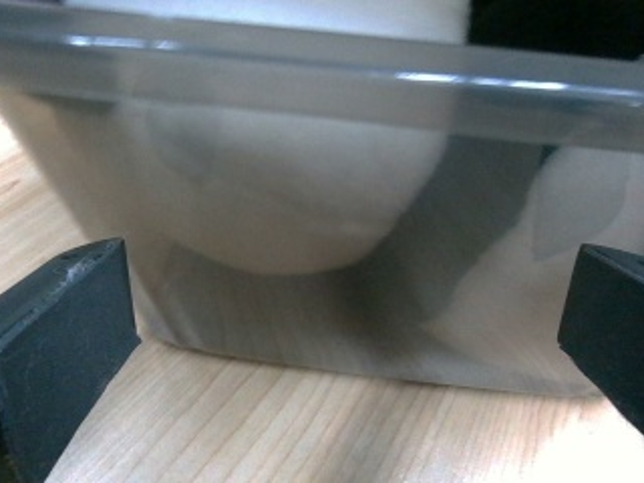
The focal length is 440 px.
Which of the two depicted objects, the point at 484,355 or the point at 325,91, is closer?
the point at 325,91

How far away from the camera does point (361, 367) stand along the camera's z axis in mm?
159

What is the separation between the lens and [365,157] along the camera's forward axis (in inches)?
3.58

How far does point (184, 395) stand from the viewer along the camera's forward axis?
156 millimetres

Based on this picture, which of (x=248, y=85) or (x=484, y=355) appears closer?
(x=248, y=85)

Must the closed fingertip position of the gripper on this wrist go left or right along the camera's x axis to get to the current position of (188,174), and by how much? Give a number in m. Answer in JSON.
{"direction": "left", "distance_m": 0.036}

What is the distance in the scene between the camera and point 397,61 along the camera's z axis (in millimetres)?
63

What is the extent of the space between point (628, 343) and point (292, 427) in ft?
0.356

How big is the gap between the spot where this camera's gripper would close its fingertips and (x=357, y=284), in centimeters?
1.3

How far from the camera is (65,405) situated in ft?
0.215

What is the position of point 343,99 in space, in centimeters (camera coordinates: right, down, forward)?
(0.3, -2.1, 6.3)

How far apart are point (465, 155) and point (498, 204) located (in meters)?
0.026

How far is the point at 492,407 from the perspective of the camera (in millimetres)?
161

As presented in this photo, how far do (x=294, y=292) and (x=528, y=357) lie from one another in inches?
2.90

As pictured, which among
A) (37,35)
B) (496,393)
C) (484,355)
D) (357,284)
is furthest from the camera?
(496,393)

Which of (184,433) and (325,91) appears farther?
(184,433)

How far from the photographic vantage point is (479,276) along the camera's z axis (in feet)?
0.344

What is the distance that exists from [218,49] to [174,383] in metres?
0.132

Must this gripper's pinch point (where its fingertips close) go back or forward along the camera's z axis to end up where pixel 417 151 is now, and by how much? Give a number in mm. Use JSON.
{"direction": "back", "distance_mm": 37}

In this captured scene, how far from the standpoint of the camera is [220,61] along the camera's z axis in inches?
2.38

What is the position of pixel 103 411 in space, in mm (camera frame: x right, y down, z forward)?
(-77, 60, 150)

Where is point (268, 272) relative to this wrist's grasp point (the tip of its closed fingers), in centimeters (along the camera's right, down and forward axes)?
(-2.1, 0.1, 1.1)

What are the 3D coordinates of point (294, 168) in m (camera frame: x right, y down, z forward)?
(-0.006, -0.016, 0.095)

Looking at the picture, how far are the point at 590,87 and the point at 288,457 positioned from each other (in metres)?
0.134

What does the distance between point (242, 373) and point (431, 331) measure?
7.2 cm

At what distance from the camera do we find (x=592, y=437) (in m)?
0.157

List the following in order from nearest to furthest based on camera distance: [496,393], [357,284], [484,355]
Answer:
1. [357,284]
2. [484,355]
3. [496,393]
